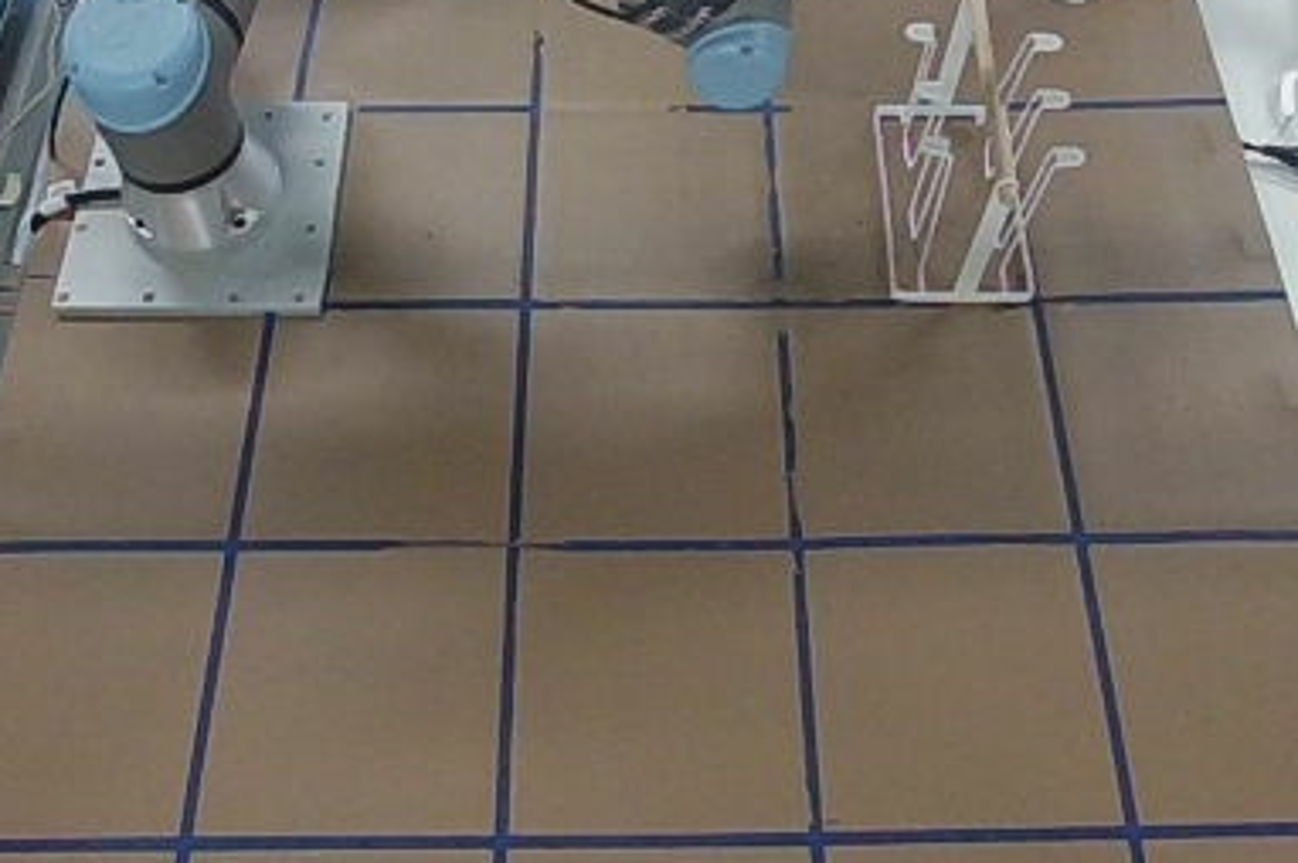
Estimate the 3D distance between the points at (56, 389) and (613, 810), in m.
0.627
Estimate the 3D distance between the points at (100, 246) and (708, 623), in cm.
67.7
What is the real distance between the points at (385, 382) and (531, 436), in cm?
14.7
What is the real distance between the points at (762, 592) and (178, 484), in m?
0.513
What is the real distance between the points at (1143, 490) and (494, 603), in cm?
56.3
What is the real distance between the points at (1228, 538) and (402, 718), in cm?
69.9
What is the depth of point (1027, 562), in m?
1.051
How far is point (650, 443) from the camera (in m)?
1.110
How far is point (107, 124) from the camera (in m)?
1.052
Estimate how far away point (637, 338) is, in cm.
115.8
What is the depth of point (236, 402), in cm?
112.9
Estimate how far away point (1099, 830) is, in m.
0.942
